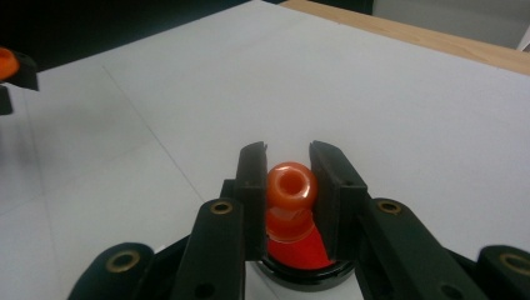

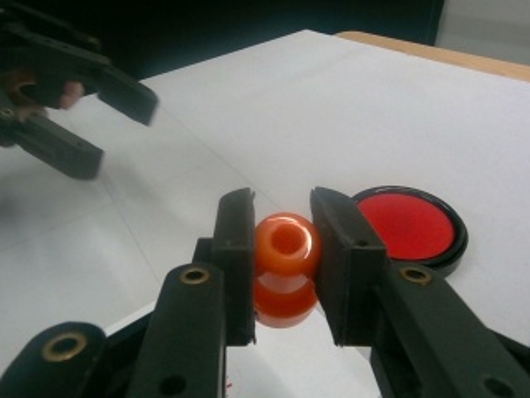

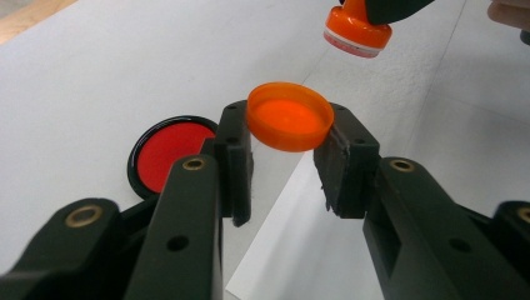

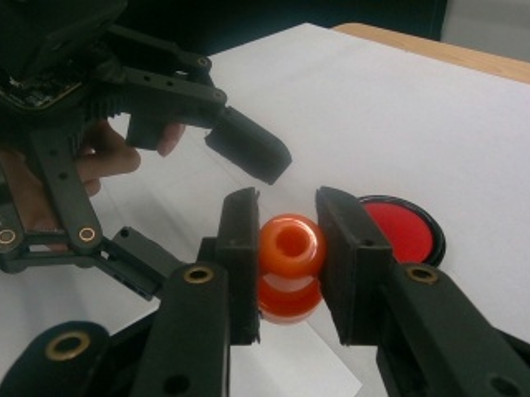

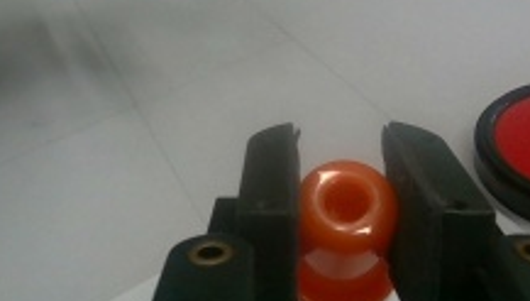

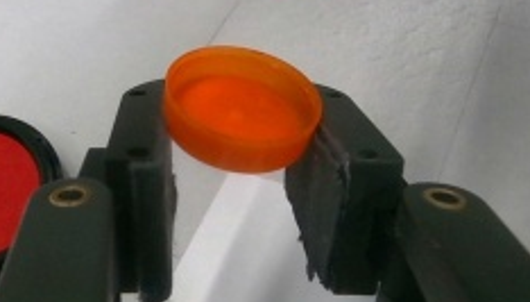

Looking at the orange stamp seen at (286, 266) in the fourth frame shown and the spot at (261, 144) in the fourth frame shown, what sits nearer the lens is the orange stamp seen at (286, 266) in the fourth frame shown.
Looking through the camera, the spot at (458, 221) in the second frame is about 7.9 inches away.
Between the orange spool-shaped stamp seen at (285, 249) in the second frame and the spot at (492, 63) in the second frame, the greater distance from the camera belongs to the spot at (492, 63) in the second frame.
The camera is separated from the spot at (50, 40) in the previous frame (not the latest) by 13.5 inches.
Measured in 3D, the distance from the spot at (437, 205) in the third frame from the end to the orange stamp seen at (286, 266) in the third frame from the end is 7.7 inches.
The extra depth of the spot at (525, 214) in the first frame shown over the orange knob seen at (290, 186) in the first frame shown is 2.6 inches.
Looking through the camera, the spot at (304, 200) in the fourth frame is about 10.5 inches away.
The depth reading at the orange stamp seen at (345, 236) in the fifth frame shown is 3.2 inches.
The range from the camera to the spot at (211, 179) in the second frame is 11.0 inches.
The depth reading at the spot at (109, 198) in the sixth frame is 2.9 inches.
